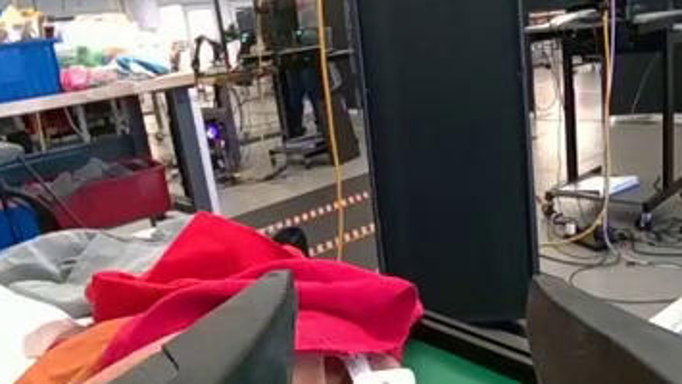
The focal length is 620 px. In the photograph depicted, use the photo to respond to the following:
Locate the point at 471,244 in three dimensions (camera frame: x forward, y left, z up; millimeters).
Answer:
(2174, -463, -186)

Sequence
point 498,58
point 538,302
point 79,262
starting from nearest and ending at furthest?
point 538,302, point 79,262, point 498,58

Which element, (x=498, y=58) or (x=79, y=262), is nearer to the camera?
(x=79, y=262)

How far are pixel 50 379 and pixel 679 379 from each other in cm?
41.6

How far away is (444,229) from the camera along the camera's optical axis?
219.6 cm

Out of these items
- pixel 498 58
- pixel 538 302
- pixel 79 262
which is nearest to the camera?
pixel 538 302

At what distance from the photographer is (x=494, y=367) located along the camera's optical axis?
429 mm

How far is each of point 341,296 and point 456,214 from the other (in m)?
1.790

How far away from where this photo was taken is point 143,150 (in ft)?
11.195

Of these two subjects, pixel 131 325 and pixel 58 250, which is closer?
pixel 131 325

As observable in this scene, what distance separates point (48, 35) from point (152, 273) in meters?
2.645

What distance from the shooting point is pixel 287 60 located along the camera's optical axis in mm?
5098

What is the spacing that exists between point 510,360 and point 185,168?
3.168m

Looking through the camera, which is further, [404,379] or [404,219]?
[404,219]

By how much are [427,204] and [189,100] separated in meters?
1.703

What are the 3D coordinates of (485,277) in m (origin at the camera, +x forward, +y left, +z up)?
(2.187, -0.514, -0.303)

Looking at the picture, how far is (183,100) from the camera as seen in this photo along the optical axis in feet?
11.007

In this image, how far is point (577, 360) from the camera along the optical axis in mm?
88

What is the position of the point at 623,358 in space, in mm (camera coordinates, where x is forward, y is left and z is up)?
(76, -35, -21)

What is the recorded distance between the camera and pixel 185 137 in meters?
3.392

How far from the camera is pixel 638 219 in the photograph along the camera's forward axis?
3268 millimetres

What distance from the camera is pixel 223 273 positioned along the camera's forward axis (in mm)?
558

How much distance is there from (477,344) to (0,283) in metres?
0.539
